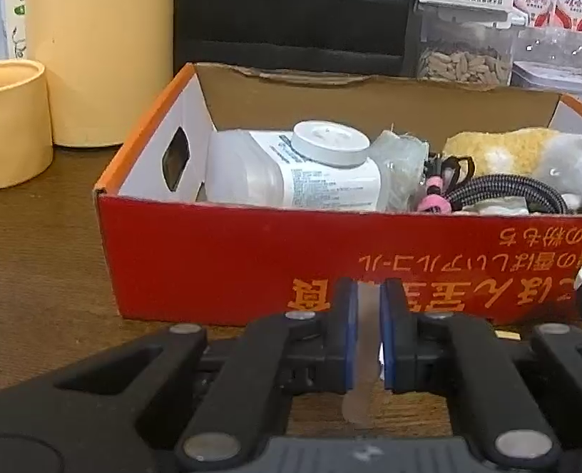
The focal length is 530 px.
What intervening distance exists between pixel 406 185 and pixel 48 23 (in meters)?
0.309

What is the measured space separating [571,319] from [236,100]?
302mm

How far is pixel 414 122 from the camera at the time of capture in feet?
1.423

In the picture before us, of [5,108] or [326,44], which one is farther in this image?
[326,44]

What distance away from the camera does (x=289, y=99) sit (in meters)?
0.426

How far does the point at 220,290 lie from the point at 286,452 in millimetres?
186

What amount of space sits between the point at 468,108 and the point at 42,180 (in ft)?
1.164

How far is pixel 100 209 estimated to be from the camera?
0.224 m

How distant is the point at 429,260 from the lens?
0.770 feet

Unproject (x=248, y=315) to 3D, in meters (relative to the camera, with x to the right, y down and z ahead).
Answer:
(-0.021, 0.038, 0.255)

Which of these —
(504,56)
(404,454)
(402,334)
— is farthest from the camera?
(504,56)

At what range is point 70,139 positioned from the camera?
423 mm

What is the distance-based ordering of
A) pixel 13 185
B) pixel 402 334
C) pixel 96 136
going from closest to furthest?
pixel 402 334 → pixel 13 185 → pixel 96 136

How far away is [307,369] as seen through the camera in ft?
0.321

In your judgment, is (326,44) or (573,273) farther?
(326,44)

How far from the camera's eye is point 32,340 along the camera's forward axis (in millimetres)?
241

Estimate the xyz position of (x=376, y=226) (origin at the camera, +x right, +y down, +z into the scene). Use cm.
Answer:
(3.6, -0.4, 22.4)

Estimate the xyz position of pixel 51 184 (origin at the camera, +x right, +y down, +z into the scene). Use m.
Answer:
(-0.184, -0.034, 0.378)

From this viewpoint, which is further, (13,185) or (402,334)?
(13,185)

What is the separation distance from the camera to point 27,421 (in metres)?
0.066

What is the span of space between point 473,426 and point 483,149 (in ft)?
0.956

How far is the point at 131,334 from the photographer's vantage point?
0.828 feet
